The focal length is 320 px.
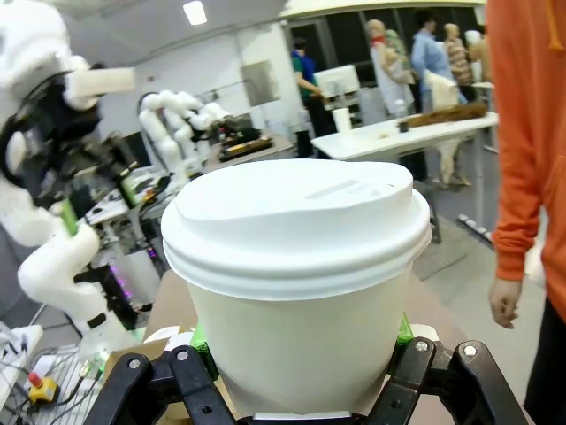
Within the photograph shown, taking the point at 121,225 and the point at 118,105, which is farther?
the point at 118,105

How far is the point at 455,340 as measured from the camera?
0.431m

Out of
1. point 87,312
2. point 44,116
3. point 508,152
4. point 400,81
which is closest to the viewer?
point 44,116

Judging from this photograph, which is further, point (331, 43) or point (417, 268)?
point (331, 43)

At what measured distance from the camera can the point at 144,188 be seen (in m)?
2.506

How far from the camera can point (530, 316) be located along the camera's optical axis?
1.305 metres

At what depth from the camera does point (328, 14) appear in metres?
5.522

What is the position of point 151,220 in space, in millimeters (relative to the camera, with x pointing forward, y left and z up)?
(2178, 945, -6)

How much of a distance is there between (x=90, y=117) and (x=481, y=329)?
1.770 m

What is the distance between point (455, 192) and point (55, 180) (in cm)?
320.6

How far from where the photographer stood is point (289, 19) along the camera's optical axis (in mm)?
5464

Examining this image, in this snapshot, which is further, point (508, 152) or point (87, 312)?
point (87, 312)

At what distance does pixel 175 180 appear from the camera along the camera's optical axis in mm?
2114

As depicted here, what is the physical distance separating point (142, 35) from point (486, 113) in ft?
14.793

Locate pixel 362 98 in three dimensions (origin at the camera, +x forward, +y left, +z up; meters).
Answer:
(4.357, -1.137, 1.744)

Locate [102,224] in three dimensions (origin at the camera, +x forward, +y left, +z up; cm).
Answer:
(207.4, 131.1, -3.7)

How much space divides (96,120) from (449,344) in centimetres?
57.2

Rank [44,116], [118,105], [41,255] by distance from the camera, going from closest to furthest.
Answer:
[44,116] < [41,255] < [118,105]

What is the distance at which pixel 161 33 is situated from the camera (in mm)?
4170

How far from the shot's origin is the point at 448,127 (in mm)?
1608

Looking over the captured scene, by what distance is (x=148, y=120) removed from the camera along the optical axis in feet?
6.060

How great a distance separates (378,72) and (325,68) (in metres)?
3.573

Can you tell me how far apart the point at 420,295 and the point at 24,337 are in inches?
45.70
